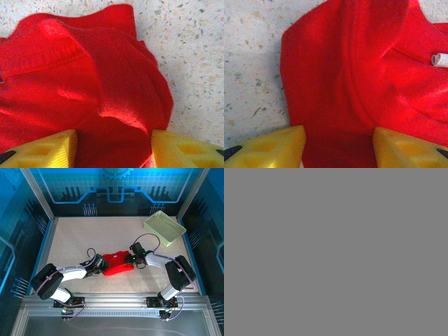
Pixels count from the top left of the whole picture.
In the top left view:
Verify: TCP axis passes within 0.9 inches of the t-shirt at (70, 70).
no
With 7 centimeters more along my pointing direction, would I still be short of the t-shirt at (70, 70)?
no
